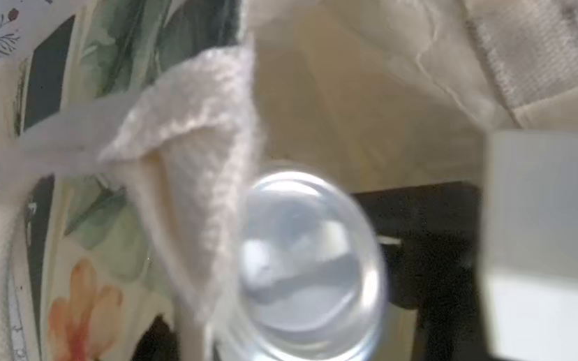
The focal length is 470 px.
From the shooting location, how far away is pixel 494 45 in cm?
16.2

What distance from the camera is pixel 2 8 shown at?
26.5 cm

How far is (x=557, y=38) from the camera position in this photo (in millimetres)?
159

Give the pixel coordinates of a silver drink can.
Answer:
(306, 276)

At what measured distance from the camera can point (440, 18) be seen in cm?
16.1

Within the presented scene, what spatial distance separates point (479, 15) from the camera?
15.9cm
